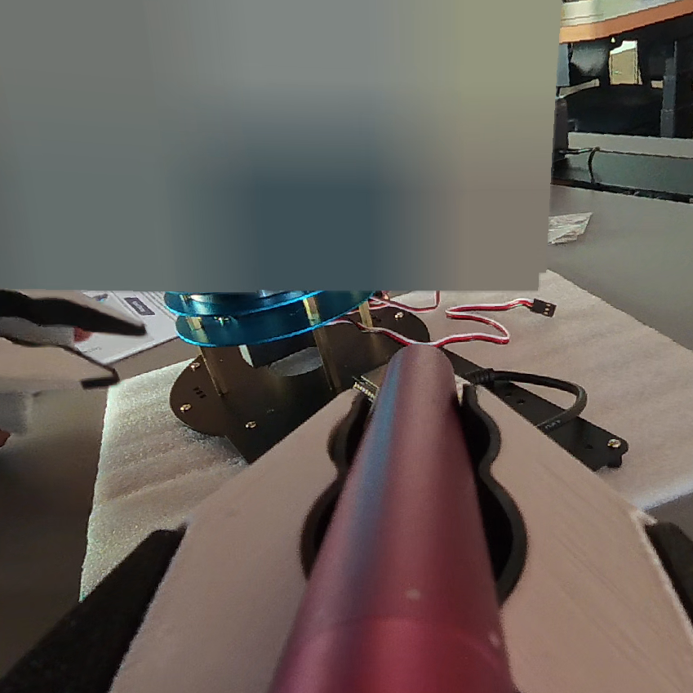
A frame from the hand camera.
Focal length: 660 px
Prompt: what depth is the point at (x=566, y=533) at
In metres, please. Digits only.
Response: 0.086

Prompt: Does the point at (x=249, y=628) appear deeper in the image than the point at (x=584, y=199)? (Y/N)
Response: N

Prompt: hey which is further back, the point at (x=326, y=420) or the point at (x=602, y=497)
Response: point at (x=326, y=420)

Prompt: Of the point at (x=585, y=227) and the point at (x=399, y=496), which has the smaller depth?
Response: point at (x=399, y=496)

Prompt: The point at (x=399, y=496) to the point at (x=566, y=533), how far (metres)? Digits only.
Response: 0.031

